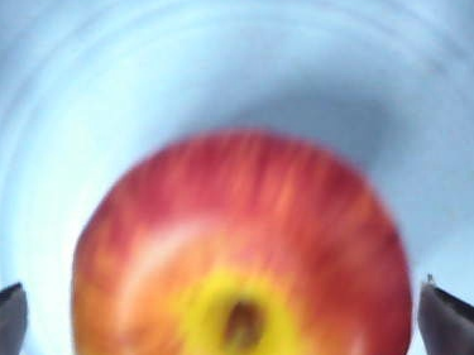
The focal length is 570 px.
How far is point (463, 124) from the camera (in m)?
0.159
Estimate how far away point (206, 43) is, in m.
0.161
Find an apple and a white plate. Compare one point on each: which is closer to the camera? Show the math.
Apple: at (240, 286), depth ≈ 11.3 cm
White plate: at (348, 19), depth ≈ 15.4 cm
Depths: 11.3 < 15.4
Answer: apple
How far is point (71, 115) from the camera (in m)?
0.168
